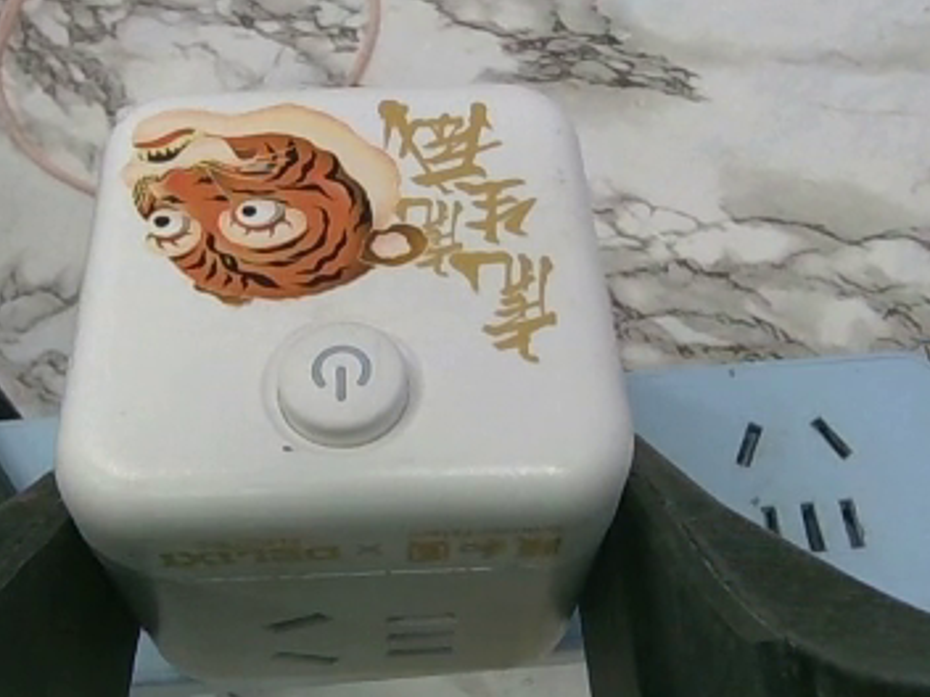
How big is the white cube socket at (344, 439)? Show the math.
Real size ≈ 7.3 cm
Edge pixels: (337, 93), (350, 676)
Apparent size = √((350 − 337)² + (676 − 93)²) = 583 px
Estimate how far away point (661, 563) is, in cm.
10.3
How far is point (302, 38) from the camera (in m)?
0.381
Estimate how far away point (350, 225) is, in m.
0.109
